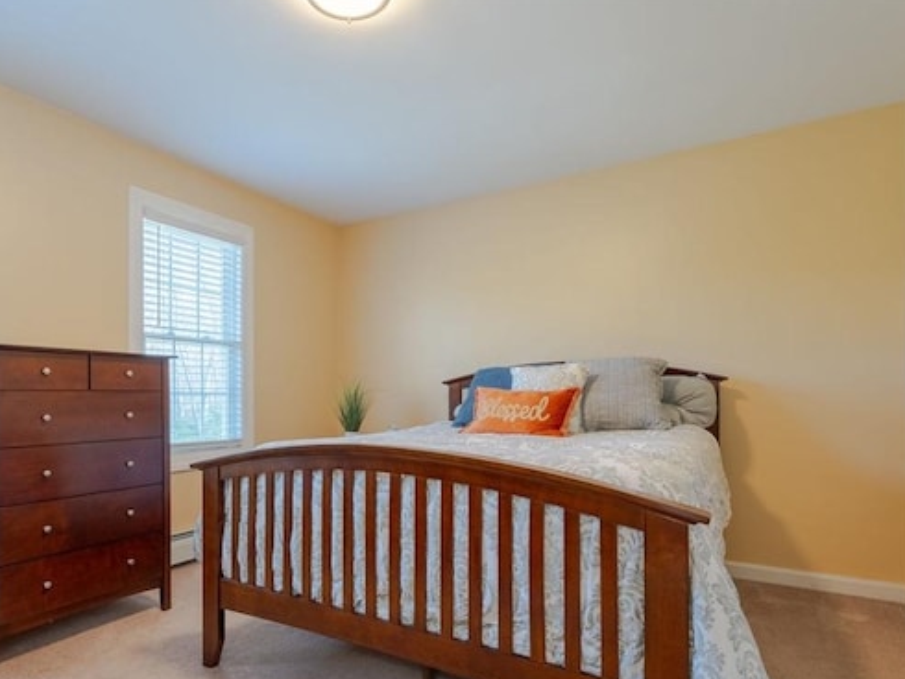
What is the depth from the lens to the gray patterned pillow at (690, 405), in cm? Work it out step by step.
Opposite edges: (661, 402), (718, 402)
Physical size parallel to the image plane ≈ 28.1 cm
Size in pixels = 718 − 661 = 57 px
Focal length ≈ 570 px
Depth = focal length × physical size / size in pixels = 570 × 28.1 / 57 = 281.0 cm
